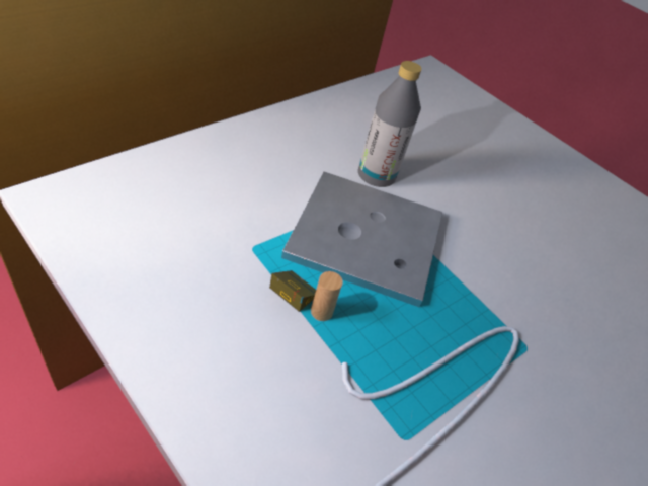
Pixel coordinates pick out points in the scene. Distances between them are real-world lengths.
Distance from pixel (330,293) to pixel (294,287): 6 cm
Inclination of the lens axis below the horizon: 46 degrees
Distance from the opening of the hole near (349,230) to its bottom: 1 cm
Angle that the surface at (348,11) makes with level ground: 90 degrees
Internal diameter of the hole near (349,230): 3 cm
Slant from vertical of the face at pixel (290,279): 56 degrees
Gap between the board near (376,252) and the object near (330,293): 5 cm
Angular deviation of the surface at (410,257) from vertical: 89 degrees
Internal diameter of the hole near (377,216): 2 cm
